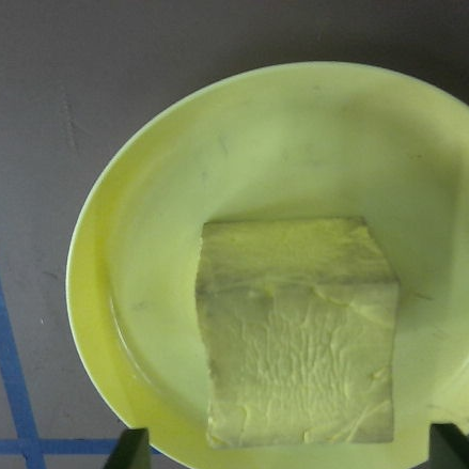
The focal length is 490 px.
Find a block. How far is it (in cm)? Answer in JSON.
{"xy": [295, 332], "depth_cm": 14.7}
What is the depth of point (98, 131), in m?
0.183
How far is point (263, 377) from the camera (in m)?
0.152
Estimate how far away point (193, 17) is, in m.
0.168
